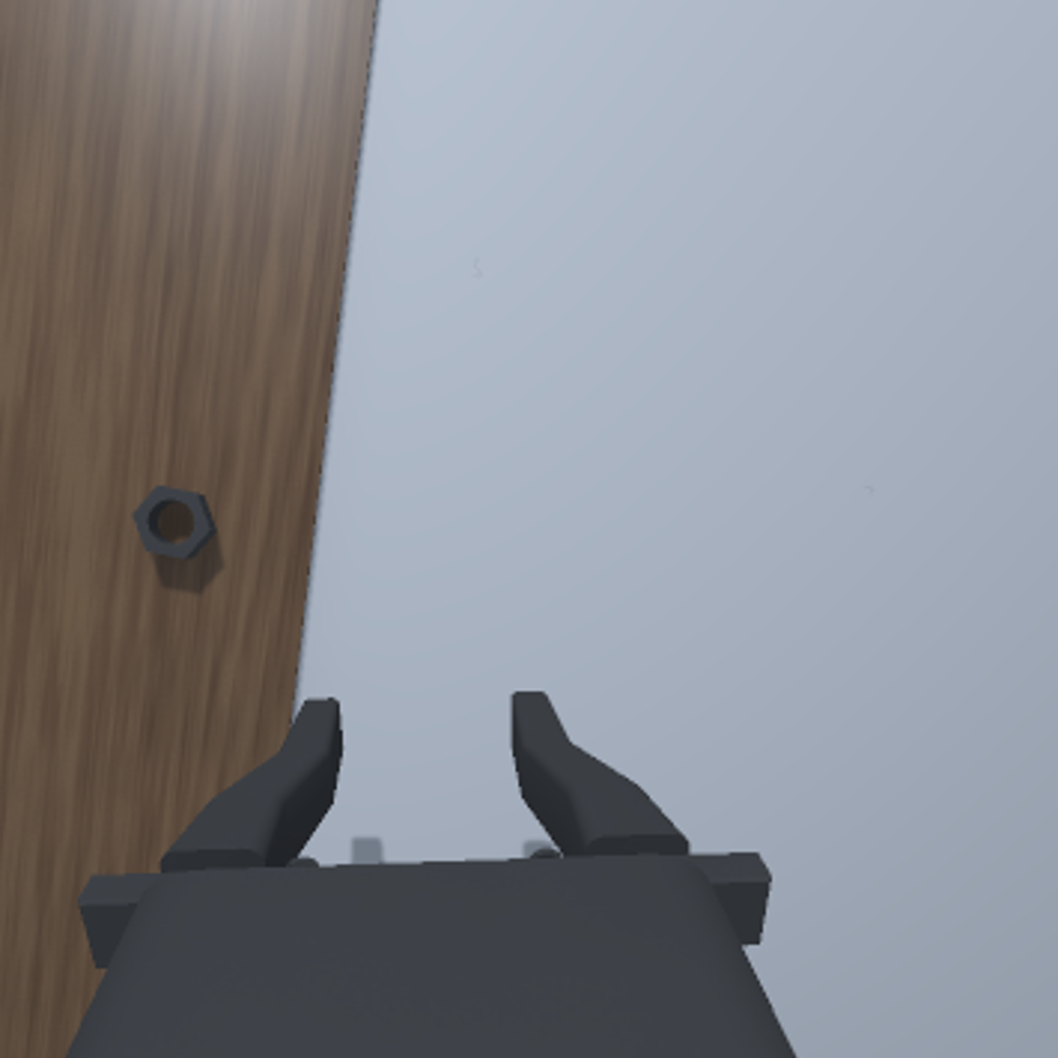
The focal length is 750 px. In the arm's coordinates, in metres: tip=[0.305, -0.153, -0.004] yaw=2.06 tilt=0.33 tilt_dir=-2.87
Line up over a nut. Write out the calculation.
Nut: at (153, 511)
Spot straight below the gripper: (416, 690)
Error right in the image ≈ -0.063 m
Error up in the image ≈ 0.048 m
Image right, in the arm's axes = (cos(yaw), sin(yaw)) = (cos(2.06), sin(2.06)) = (-0.470, 0.883)
Image up, in the arm's axes = (-sin(yaw), cos(yaw)) = (-0.883, -0.470)
Move = error right × image right + error up × image up = -0.063 × (-0.470, 0.883) + 0.048 × (-0.883, -0.470) = (-0.013, -0.078) m
Target = tip + move = (0.305, -0.153) + (-0.013, -0.078) = (0.292, -0.231) m
Length of the move = √((-0.013)² + (-0.078)²) = 0.079 m
Lined up already (within 0.02 m)? 0.079 ≥ 0.02, so no
